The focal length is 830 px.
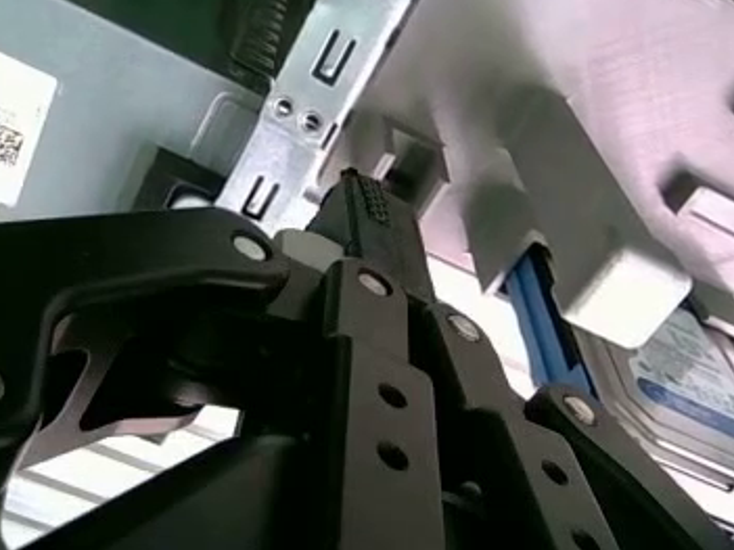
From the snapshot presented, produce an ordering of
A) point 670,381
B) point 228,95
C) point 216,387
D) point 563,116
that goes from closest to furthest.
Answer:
point 216,387 < point 228,95 < point 670,381 < point 563,116

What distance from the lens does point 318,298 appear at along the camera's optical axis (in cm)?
12.0

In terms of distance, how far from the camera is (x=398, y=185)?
1.200 ft

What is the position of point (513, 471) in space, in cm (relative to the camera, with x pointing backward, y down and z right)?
(-9.3, 2.2, 1.6)

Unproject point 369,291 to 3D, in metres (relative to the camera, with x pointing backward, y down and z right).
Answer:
(-0.119, 0.002, 0.000)

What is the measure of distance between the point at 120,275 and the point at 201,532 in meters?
0.04

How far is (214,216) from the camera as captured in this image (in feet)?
0.38

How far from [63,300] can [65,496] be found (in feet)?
1.12

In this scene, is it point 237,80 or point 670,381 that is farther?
point 670,381

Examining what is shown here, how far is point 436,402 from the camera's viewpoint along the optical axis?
0.363 feet

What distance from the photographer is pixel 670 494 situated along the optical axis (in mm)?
108

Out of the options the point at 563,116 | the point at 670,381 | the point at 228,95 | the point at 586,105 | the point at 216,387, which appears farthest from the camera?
the point at 586,105

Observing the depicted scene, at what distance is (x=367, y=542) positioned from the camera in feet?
0.23

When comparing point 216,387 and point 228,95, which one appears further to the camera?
point 228,95

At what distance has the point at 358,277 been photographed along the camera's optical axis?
12.2 cm

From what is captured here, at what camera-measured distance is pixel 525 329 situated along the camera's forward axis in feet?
1.07

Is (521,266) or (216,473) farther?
(521,266)

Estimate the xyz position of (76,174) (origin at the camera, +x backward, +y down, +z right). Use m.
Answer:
(-0.201, -0.025, -0.072)

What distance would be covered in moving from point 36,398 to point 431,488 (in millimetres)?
39

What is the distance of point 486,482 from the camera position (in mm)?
97

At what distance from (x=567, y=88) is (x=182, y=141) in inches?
8.16

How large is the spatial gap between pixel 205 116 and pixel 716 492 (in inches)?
7.81

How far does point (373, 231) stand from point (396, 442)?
0.07 meters
